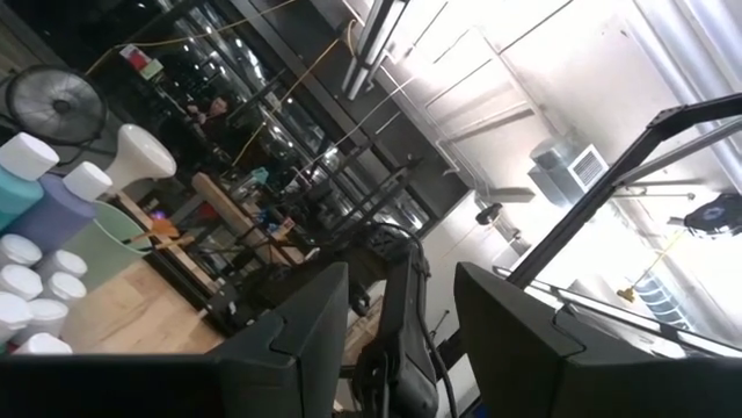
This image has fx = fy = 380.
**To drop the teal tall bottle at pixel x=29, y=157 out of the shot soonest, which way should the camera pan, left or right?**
right

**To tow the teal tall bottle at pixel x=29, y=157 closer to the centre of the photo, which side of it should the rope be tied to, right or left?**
right

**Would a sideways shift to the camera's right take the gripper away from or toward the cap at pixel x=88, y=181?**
away from

